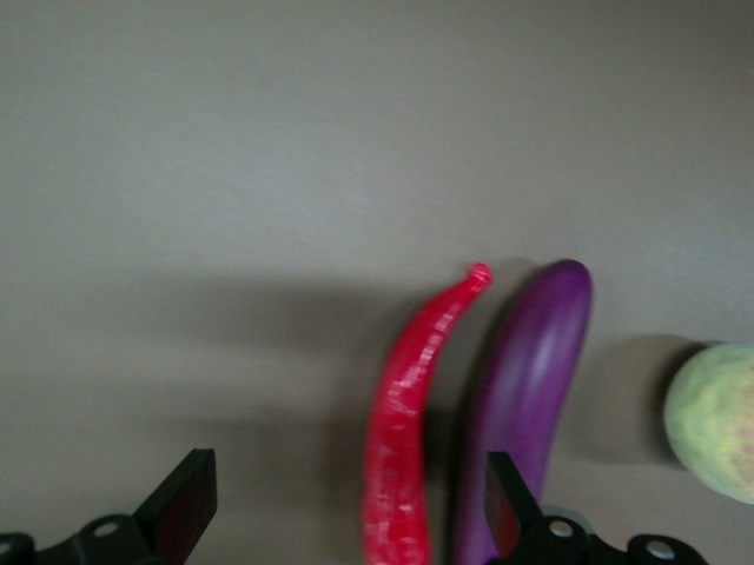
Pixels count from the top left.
Using the gripper's own axes, the move from the fingertips to the red chili pepper at 394,509 is 1 inch right, 2 inches down and 2 inches forward.
